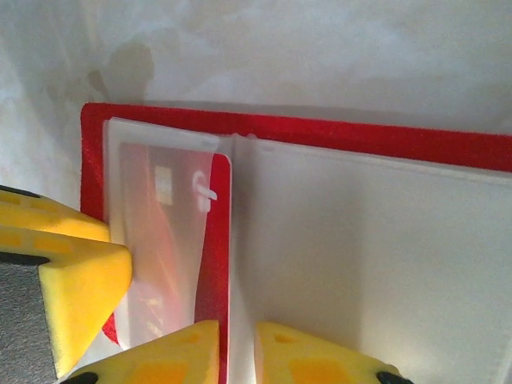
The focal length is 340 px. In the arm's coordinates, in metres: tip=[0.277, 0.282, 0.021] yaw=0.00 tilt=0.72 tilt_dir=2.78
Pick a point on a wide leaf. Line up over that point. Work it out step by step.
Wide leaf: pixel (374, 258)
Going straight down, the gripper lands at: (255, 325)
Offset right in the picture ≈ 0.031 m
Offset up in the picture ≈ 0.027 m
Picture right, in the arm's axes = (cos(yaw), sin(yaw)) = (cos(0.00), sin(0.00)) = (1.000, 0.000)
Picture up, in the arm's axes = (-sin(yaw), cos(yaw)) = (0.000, 1.000)
Move = offset right · picture right + offset up · picture up = 0.031 · (1.000, 0.000) + 0.027 · (0.000, 1.000) = (0.031, 0.027) m
New position = tip + move = (0.277, 0.282) + (0.031, 0.027) = (0.308, 0.309) m
Distance to move = √(0.031² + 0.027²) = 0.041 m
Lined up already (within 0.02 m)? 0.041 ≥ 0.02, so no
